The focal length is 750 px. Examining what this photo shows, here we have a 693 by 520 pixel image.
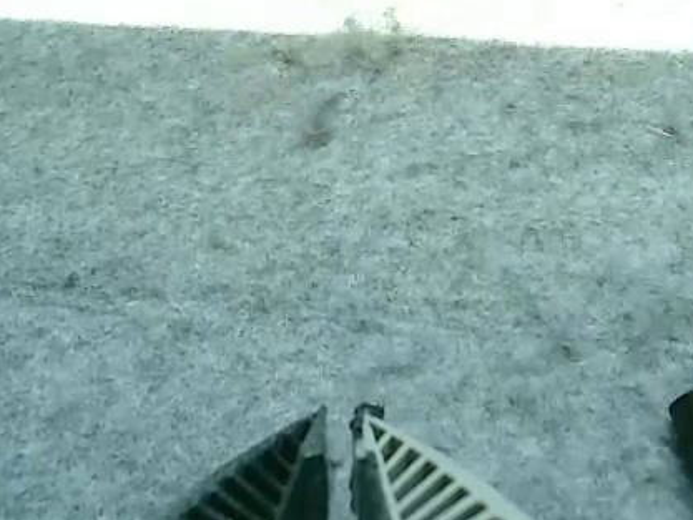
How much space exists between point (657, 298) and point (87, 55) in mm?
236

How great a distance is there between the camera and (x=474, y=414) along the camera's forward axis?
19.8 cm

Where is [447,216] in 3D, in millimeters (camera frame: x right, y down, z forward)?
(32, -14, 240)

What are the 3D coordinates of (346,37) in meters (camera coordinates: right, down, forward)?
(0.000, -0.087, 0.302)

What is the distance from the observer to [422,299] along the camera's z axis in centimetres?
22.2

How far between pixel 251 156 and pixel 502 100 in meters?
0.091

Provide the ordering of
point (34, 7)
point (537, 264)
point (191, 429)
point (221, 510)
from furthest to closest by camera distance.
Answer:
point (34, 7) > point (537, 264) > point (191, 429) > point (221, 510)

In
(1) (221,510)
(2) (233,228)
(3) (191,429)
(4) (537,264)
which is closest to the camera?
(1) (221,510)

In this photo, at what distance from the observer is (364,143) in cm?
26.4

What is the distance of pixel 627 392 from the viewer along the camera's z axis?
197mm

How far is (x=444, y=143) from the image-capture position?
0.853 feet

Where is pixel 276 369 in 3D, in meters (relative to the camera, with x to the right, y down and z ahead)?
(-0.020, 0.031, 0.213)

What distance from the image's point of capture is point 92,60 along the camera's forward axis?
0.309 m

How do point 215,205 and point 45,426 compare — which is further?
point 215,205

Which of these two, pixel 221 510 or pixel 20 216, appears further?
pixel 20 216

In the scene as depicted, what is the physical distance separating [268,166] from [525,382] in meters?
0.118

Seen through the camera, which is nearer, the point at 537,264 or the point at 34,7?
the point at 537,264

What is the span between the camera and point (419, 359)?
0.688ft

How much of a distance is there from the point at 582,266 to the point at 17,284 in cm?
17.6

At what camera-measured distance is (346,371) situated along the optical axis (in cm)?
21.0

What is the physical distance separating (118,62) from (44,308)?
0.384 feet

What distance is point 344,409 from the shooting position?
0.666ft

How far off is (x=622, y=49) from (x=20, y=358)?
0.763 feet
